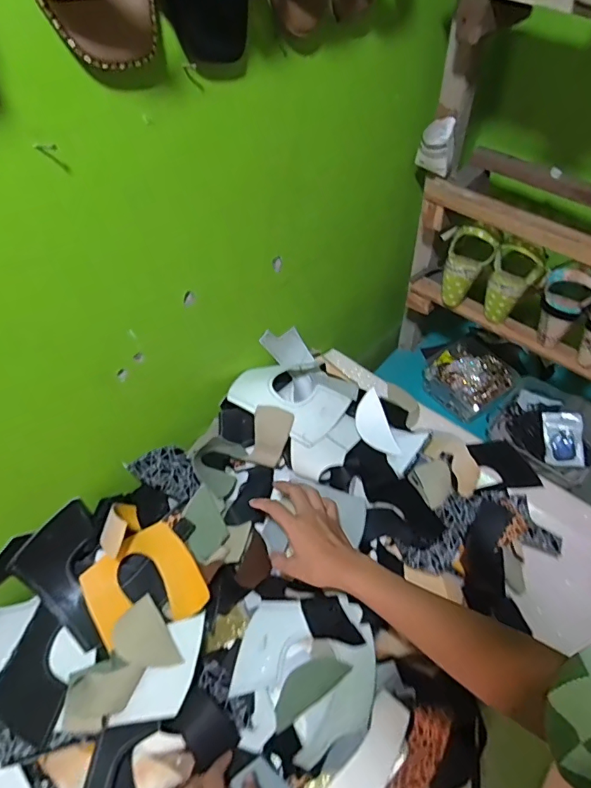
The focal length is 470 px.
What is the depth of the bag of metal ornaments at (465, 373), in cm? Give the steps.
Edges: (435, 350), (494, 405)
Actual size: about 17.7 cm
Size in the image = sqrt((494 - 435)^2 + (405 - 350)^2) = 81 px
Depth = focal length * actual size / size in the image = 470 * 17.7 / 81 = 102.7 cm
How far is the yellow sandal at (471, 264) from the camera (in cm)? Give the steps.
Edges: (482, 226), (448, 308)
Actual size: about 15.7 cm
Size in the image = sqrt((482 - 448)^2 + (308 - 226)^2) = 89 px
Depth = focal length * actual size / size in the image = 470 * 15.7 / 89 = 82.9 cm
